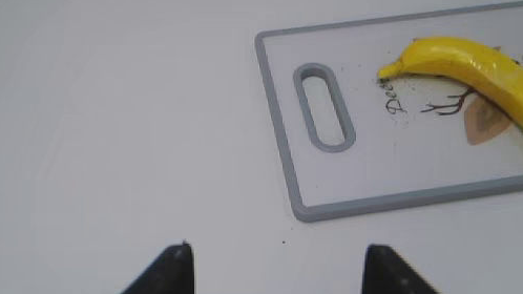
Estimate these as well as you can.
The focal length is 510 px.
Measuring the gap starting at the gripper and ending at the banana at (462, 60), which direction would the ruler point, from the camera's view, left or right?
right
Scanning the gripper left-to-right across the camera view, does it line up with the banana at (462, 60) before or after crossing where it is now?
after
